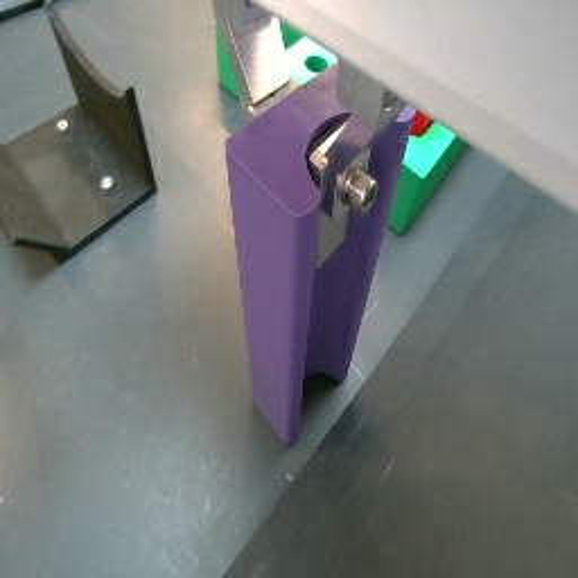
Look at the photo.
Operator: What's the range from the camera to the spot at pixel 491,305?
Robot: 0.214 m.
Operator: How far is the spot at pixel 491,305 located from the spot at pixel 111,434?
Robot: 0.241 m.
Operator: How much distance separates the camera from the spot at pixel 294,366?
Robot: 0.175 m.
